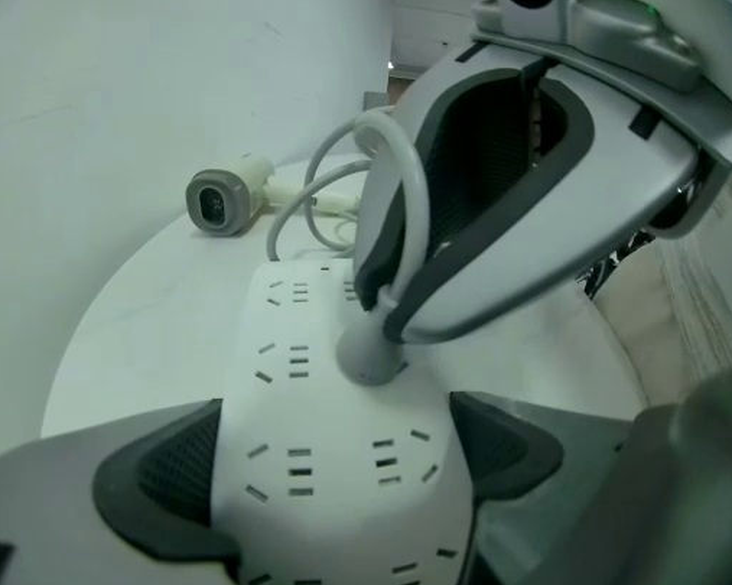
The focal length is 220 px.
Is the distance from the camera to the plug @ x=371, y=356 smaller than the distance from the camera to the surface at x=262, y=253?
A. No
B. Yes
B. Yes
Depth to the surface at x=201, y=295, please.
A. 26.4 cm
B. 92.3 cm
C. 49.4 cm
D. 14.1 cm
D. 14.1 cm
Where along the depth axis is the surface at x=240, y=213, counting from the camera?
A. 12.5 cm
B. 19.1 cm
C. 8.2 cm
B. 19.1 cm
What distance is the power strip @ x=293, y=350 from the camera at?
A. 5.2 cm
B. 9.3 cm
B. 9.3 cm
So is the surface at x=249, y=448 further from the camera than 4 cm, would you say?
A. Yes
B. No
A. Yes
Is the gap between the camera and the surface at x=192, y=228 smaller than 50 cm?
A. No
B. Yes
B. Yes
